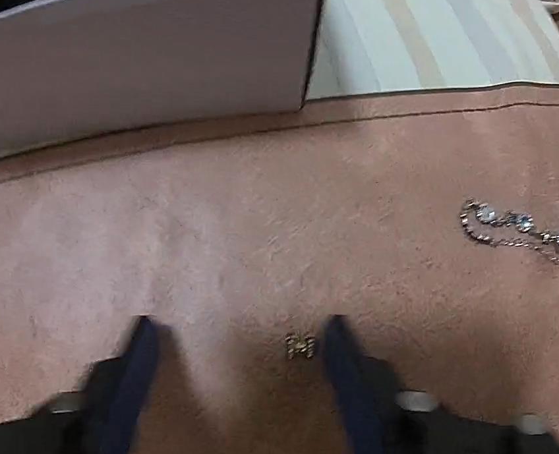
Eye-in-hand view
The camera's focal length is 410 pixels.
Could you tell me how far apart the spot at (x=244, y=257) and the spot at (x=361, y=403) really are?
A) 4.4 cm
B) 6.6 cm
B

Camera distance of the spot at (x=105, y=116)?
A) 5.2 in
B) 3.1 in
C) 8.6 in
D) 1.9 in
A

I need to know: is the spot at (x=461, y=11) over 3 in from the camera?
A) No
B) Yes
B

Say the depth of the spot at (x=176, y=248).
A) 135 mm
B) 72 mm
A

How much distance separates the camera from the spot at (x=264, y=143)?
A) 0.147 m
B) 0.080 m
A

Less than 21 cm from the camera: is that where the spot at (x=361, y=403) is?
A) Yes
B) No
A

